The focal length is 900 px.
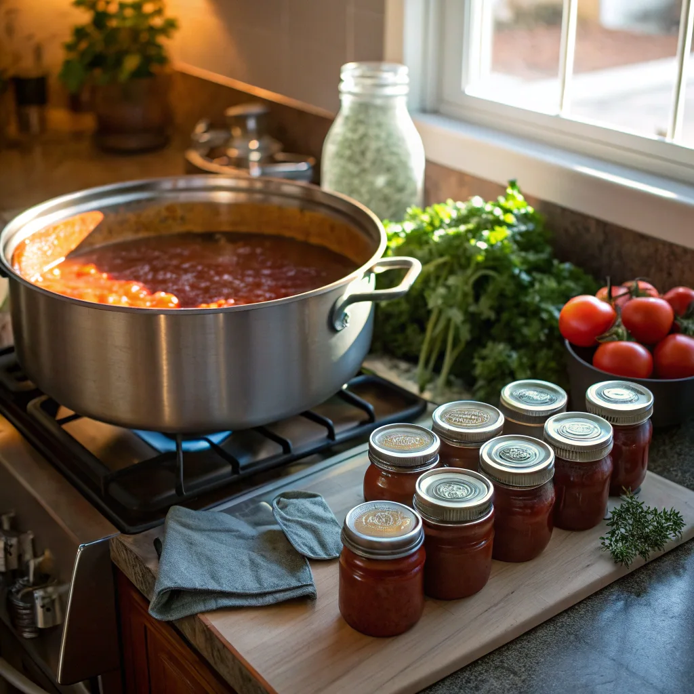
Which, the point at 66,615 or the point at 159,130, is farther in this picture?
the point at 159,130

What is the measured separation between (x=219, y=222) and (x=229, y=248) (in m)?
0.05

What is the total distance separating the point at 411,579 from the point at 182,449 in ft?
1.41

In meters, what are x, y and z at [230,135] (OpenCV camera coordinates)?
(-0.27, -0.48, 2.06)

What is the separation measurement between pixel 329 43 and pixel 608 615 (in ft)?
4.63

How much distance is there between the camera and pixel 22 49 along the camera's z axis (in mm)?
2533

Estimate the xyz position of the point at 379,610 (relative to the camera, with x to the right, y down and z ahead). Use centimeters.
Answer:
(3, 25, 86)

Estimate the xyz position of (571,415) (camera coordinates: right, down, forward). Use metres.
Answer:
(0.26, 0.08, 1.02)

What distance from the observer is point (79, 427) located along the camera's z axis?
1274mm

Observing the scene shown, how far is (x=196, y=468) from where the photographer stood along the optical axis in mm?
1169

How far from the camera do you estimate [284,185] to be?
1.41 metres

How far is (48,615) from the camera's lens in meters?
1.16

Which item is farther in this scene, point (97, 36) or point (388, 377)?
point (97, 36)

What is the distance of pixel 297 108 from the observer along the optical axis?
2086 millimetres

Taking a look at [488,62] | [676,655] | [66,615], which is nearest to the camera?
[676,655]

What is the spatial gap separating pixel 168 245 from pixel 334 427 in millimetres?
449

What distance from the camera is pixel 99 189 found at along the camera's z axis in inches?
54.1

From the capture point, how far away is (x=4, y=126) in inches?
101

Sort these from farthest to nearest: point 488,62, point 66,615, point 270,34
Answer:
point 270,34
point 488,62
point 66,615

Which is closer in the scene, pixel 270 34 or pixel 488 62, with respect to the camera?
pixel 488 62

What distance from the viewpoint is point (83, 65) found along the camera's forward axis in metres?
2.33

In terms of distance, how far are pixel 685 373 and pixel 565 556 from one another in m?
0.34

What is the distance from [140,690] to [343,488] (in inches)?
14.4
